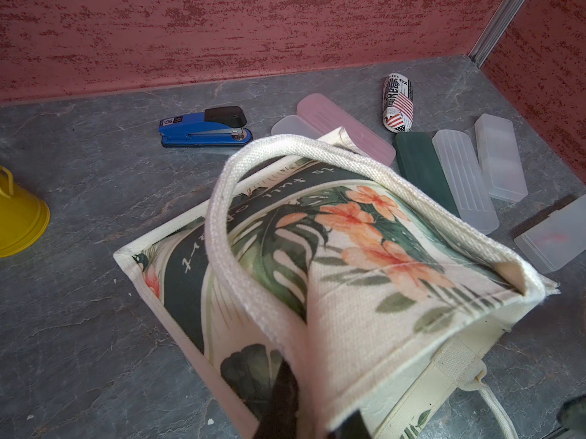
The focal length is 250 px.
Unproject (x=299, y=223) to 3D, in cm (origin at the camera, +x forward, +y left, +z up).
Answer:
(12.9, -0.4, -0.2)

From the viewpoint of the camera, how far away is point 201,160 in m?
0.452

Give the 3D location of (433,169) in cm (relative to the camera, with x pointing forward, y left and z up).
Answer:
(43.8, -26.0, 8.7)

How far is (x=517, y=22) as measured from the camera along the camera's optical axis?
0.591m

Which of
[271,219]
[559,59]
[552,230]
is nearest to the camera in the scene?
[271,219]

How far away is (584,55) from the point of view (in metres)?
0.487

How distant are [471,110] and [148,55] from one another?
0.712 m

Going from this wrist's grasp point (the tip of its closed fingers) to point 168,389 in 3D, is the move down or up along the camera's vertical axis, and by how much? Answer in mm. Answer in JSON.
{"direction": "down", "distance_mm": 137}

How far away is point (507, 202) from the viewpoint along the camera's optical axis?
0.442 meters

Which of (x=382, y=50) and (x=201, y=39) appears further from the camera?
(x=382, y=50)

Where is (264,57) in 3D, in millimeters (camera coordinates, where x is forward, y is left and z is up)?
(560, 61, 341)

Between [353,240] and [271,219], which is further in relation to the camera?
[271,219]

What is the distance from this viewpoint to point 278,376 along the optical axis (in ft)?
0.256

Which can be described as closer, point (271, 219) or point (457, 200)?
point (271, 219)

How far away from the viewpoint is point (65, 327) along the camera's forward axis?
0.326m

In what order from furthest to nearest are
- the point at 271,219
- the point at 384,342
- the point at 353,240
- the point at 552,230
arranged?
the point at 552,230 → the point at 271,219 → the point at 353,240 → the point at 384,342

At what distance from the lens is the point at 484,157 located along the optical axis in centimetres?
46.4

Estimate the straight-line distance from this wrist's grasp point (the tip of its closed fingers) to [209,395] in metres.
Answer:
0.272

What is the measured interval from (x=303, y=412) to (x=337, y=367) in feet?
0.046

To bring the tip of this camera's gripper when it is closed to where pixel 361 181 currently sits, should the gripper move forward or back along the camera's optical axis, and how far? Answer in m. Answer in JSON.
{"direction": "forward", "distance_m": 0.072}

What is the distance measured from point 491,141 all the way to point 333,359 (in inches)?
23.61

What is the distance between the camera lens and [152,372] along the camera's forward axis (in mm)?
307

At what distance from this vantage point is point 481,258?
122 mm

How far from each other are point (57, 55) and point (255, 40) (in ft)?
1.165

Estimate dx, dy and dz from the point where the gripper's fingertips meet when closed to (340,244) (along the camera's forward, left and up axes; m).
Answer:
(0.015, -0.015, 0.039)

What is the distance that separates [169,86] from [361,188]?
0.536 metres

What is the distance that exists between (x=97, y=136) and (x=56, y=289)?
0.258 meters
